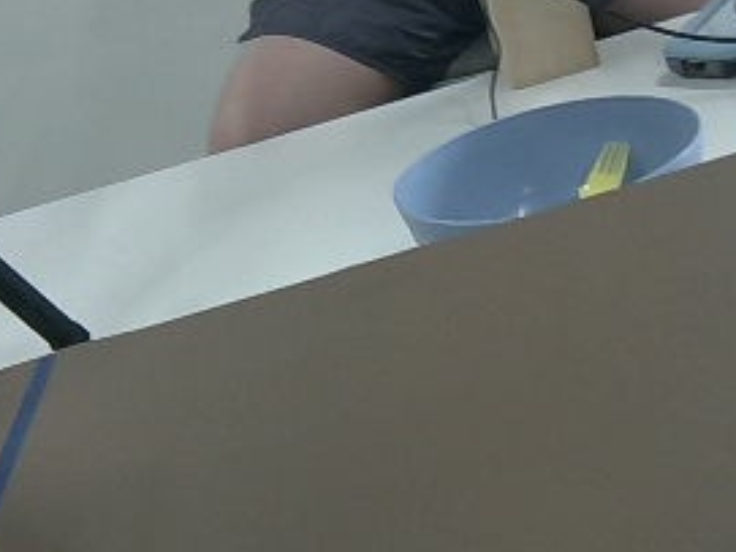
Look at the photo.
(1) Say the depth of the point at (509, 319).
Solution: Around 576 mm.
(2) What's the distance from my viewpoint to the point at (525, 121)?
Solution: Around 858 mm.
(3) Report the point-to-point distance between the point at (525, 121) and the point at (509, 319).
Solution: Around 312 mm.
(4) Which of the point at (226, 267) and the point at (134, 539) is at the greater distance from the camera?
Solution: The point at (226, 267).
(5) Let me check the distance from the point at (156, 243) to the point at (134, 539).
Solution: Around 668 mm.
(6) What distance is the point at (156, 243) from the camera at?
Solution: Around 1146 mm.
(7) Which is more close to camera, the point at (579, 153) or the point at (362, 311)?
Solution: The point at (362, 311).
